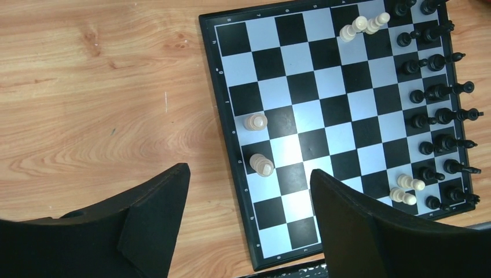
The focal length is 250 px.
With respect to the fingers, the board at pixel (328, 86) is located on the right.
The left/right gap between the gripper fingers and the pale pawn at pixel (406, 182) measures 17.7 centimetres right.
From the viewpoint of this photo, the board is 27.4 centimetres away.
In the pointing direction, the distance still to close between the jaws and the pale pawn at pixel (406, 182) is 6.6 centimetres.
